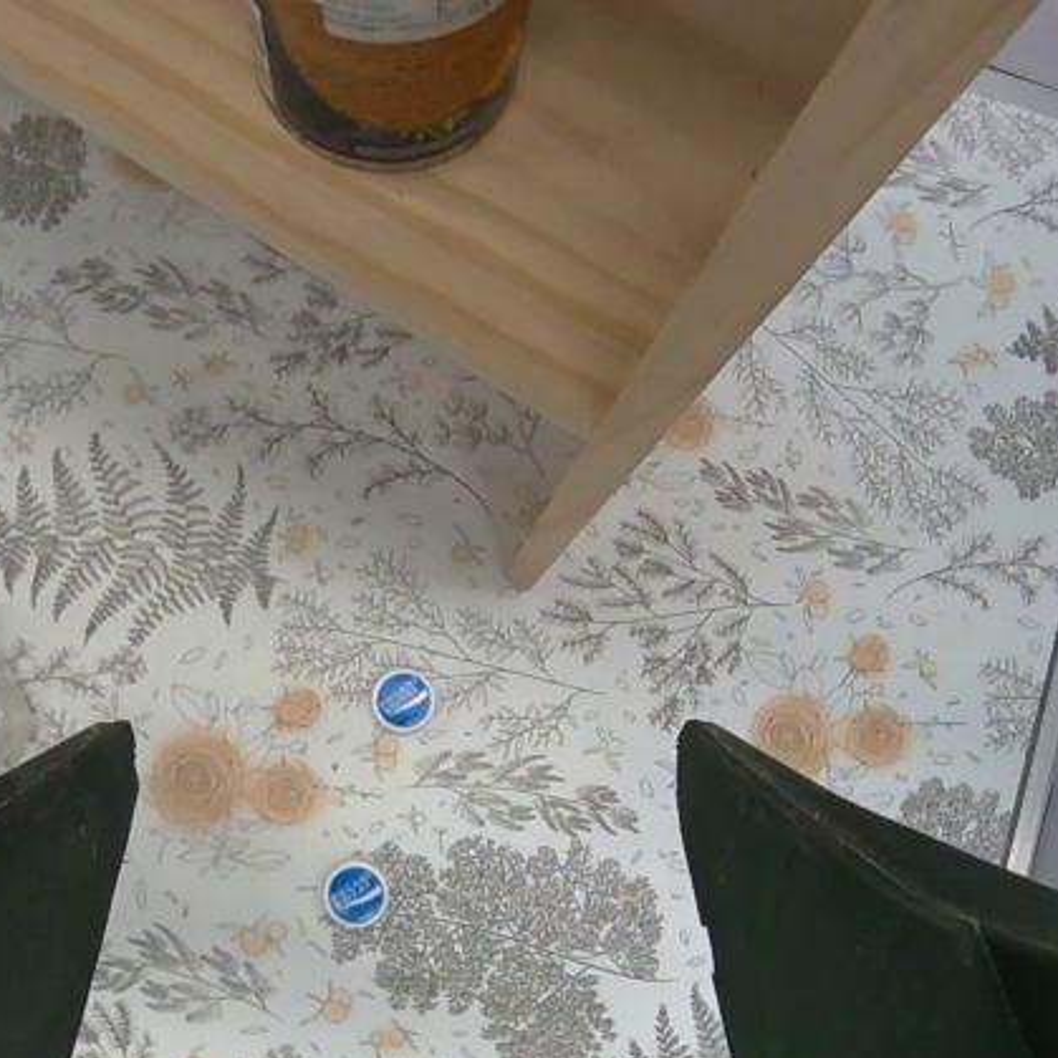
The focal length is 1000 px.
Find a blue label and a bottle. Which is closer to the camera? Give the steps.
Blue label: pixel (357, 895), depth ≈ 43.7 cm
Bottle: pixel (380, 82), depth ≈ 23.2 cm
Comparison: 23.2 < 43.7
Closer to the camera: bottle
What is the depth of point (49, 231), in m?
0.492
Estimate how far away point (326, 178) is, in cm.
27.1
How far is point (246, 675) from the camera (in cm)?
46.4
